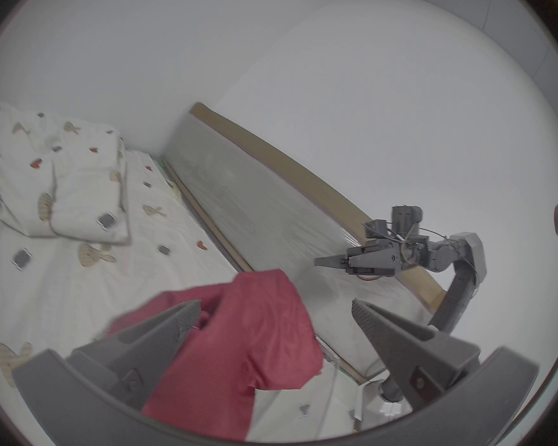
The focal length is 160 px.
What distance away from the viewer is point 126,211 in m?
0.366

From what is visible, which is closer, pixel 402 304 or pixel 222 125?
pixel 402 304

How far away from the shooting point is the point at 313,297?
0.464 metres

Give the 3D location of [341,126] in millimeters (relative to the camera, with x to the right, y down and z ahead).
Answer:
(262, -401, 602)

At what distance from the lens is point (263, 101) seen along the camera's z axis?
750mm

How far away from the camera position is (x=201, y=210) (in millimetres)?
641

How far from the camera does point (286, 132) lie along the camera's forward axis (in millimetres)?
690

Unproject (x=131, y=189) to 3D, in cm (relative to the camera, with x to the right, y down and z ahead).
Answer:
(-51.7, -11.9, 45.0)

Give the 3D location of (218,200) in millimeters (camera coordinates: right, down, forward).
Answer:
(-235, -86, 611)

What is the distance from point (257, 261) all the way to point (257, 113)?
0.733 m

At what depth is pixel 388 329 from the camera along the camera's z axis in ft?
0.184

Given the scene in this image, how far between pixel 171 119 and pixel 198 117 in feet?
0.573

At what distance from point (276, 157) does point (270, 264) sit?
40.1 centimetres

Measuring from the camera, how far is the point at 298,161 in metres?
0.664

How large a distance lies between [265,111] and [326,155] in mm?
411

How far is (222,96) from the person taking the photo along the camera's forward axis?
0.850 m

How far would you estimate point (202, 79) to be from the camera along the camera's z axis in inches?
26.73

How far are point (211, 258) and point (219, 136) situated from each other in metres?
0.507

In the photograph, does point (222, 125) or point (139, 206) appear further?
point (222, 125)

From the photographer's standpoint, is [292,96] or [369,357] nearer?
[369,357]

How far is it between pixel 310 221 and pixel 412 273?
0.340 m
